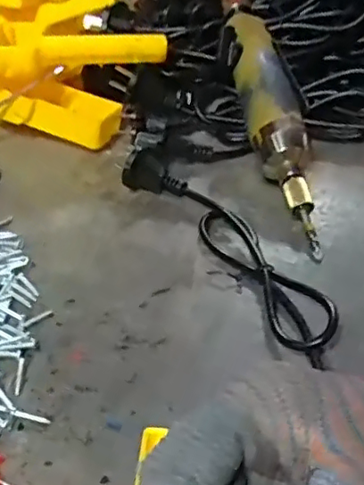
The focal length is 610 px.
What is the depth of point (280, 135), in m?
0.427
